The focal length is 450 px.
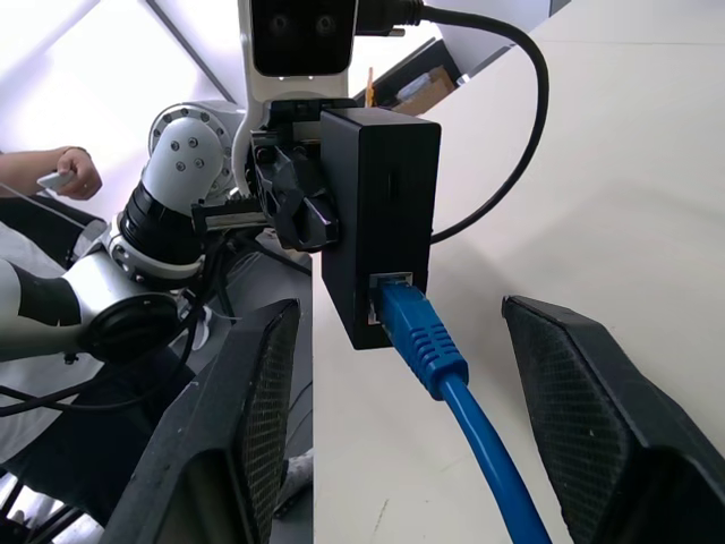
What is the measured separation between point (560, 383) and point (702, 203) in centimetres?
21.7

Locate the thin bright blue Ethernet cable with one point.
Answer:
(452, 385)

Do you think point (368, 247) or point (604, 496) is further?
point (368, 247)

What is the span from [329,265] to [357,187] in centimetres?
3.7

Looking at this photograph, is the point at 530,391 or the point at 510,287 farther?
the point at 510,287

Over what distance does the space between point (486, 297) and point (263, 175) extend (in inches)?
6.39

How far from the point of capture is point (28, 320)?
265 millimetres

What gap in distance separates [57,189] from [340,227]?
928 mm

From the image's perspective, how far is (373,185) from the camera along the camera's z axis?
11.7cm

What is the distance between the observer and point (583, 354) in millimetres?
70

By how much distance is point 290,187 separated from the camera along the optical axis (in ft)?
0.496

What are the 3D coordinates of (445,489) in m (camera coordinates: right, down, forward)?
(0.040, 0.097, 0.199)

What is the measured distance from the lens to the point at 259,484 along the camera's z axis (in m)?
0.066

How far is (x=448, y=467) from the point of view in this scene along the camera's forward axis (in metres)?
0.205

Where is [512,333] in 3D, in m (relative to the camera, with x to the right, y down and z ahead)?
(0.035, 0.014, 0.101)

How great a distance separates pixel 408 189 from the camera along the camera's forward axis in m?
0.119

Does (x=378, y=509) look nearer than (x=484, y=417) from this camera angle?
No

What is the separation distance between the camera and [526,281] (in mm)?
265
